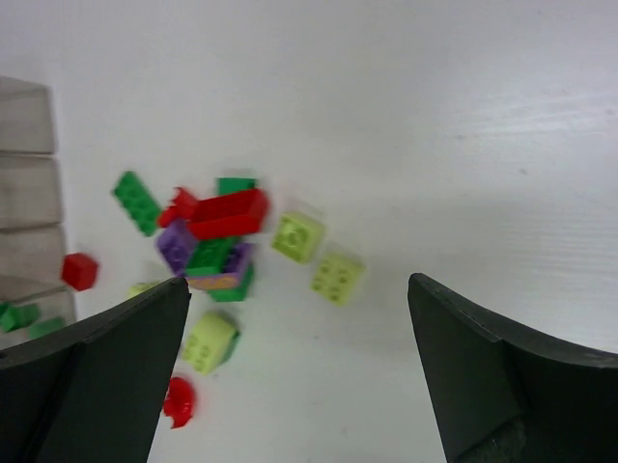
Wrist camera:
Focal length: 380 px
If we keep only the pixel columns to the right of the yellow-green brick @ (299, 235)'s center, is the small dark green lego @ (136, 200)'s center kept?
No.
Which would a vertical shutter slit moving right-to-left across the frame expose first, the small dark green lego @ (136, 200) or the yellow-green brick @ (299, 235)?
The yellow-green brick.
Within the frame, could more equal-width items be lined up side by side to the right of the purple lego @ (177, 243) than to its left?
Yes.
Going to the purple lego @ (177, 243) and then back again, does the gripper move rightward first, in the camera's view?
No.
